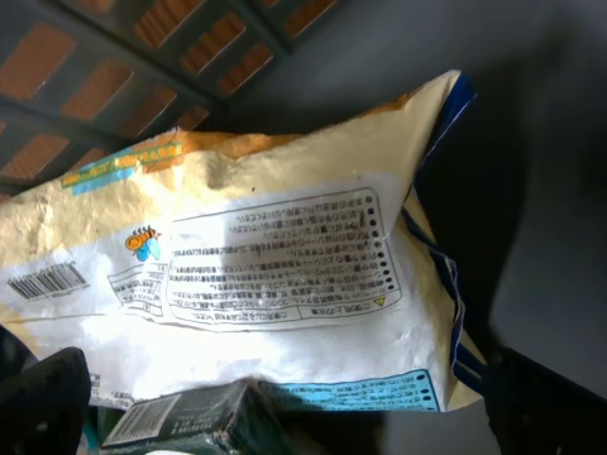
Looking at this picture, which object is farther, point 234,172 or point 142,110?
point 142,110

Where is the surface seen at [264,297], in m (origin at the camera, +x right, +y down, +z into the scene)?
(-0.012, 0.021, 0.123)

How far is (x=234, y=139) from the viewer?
13.1 cm

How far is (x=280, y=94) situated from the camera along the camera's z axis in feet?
0.582

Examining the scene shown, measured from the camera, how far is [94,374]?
16.7 centimetres

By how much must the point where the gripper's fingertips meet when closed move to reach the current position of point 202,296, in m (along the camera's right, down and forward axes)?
(-0.026, -0.012, 0.035)

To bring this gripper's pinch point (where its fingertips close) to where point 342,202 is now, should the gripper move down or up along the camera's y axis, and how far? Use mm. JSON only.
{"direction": "up", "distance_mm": 41}

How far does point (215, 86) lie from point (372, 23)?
0.222ft

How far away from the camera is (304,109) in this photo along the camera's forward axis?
17.8 centimetres

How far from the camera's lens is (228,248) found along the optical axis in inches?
4.86

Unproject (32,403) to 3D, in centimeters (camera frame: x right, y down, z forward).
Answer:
(-5.2, 3.3, 7.4)

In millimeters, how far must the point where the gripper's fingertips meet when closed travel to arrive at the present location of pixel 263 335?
35

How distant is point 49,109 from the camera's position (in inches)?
4.88

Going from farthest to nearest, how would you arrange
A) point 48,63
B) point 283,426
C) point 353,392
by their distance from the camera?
1. point 283,426
2. point 353,392
3. point 48,63

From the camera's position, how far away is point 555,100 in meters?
0.151

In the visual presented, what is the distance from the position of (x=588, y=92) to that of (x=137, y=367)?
0.193 m

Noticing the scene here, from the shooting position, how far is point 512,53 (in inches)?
6.06

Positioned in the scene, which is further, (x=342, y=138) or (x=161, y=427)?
(x=161, y=427)

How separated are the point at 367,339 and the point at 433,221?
0.064 meters

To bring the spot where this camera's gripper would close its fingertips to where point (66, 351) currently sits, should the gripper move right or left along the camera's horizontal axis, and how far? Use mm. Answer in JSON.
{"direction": "left", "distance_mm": 46}

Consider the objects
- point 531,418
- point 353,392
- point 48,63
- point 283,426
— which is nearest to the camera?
point 531,418

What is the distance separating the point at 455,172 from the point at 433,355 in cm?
7.4

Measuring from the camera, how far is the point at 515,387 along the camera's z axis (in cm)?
8.3

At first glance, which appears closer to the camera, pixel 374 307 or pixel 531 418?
pixel 531 418

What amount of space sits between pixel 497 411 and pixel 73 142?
152 millimetres

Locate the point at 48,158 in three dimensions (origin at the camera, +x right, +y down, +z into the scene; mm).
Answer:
(-92, -25, 143)

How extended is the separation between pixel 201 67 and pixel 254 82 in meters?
0.030
